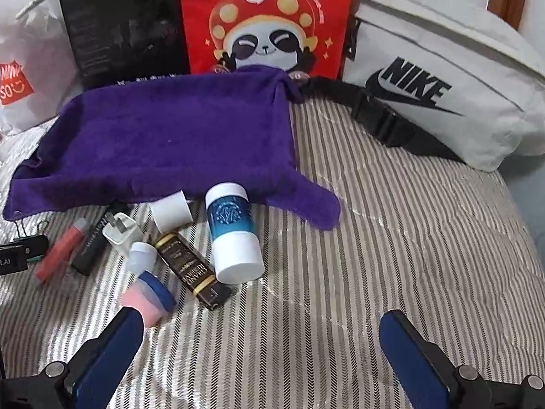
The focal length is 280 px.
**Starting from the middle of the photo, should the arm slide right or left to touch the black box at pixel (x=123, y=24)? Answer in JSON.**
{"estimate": "left"}

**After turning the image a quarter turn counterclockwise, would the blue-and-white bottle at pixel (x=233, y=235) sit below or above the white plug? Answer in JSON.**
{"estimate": "above"}

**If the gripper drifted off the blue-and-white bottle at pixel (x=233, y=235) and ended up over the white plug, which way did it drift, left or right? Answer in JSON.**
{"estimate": "left"}

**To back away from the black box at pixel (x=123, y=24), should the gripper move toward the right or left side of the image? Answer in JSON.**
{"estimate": "right"}

